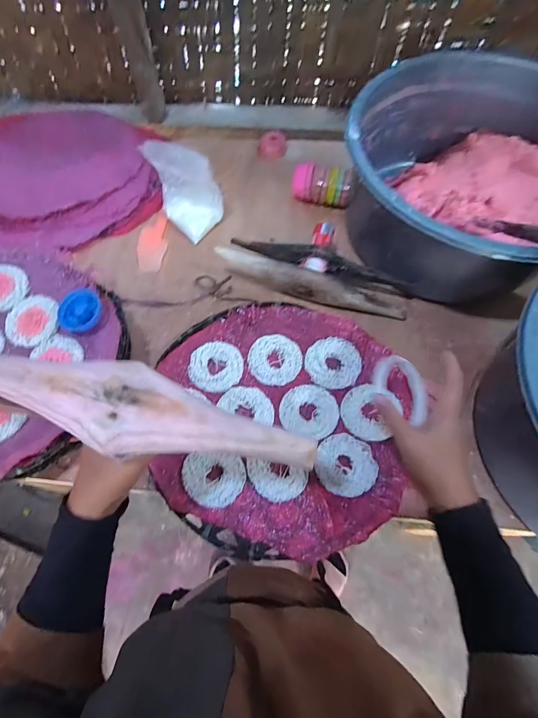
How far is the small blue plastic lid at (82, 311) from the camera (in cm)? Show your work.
Edges: (79, 288), (79, 334)
Actual size ≈ 6.5 cm
Size in pixels = 334 − 288 = 46 px
Focal length ≈ 350 px
Depth = focal length × actual size / size in pixels = 350 × 6.5 / 46 = 49.5 cm
